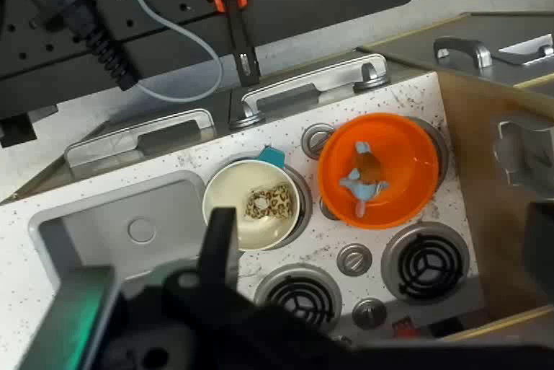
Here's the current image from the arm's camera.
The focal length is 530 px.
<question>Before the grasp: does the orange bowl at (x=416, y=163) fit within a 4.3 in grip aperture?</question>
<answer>No.</answer>
